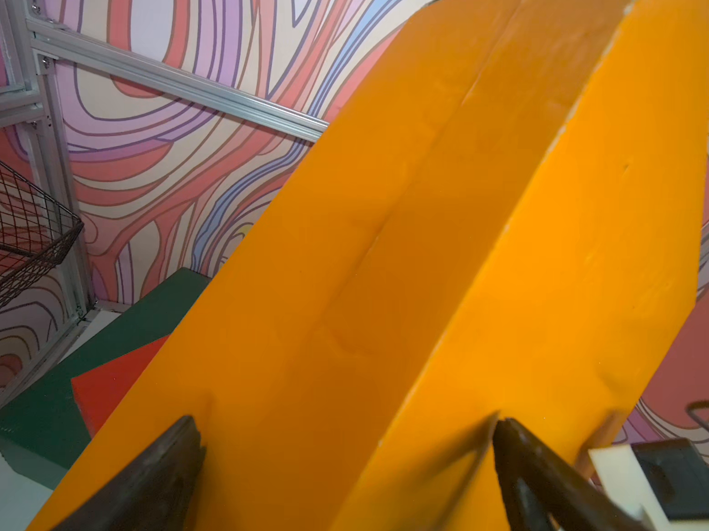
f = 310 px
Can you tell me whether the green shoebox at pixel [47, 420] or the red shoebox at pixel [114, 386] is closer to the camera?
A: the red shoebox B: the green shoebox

A

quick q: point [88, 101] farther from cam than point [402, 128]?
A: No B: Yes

B

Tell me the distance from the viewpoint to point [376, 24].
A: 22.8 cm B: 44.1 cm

B

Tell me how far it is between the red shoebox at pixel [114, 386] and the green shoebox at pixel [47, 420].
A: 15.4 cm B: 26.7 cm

A

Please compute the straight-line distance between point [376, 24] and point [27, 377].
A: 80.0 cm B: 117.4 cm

A

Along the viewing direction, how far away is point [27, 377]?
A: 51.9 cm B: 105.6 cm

A

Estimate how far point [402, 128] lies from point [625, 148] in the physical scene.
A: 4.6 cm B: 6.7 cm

B

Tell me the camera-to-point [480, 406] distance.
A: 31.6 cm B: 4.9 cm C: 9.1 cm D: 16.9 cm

C

